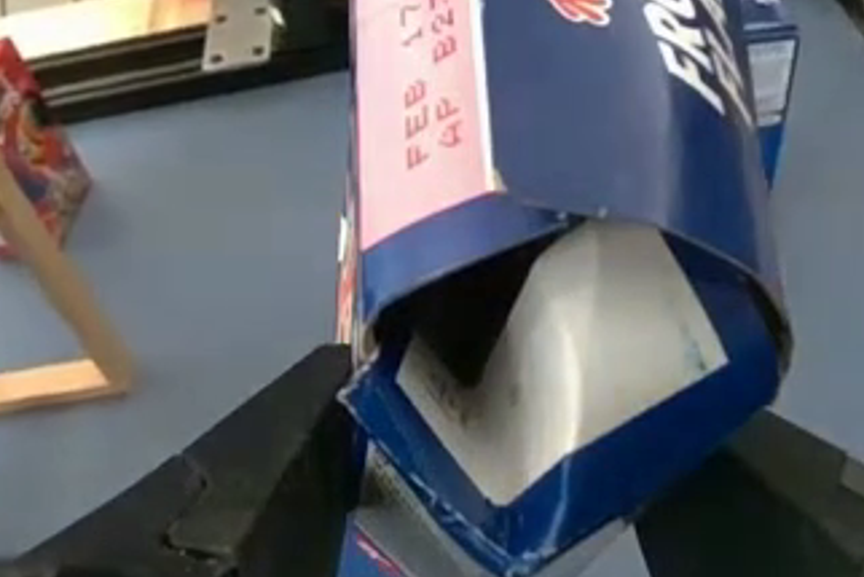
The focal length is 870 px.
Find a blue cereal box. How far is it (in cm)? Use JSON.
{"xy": [564, 318], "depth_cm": 6.9}
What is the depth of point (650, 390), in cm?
7.0
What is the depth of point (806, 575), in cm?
6.4
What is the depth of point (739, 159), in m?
0.076
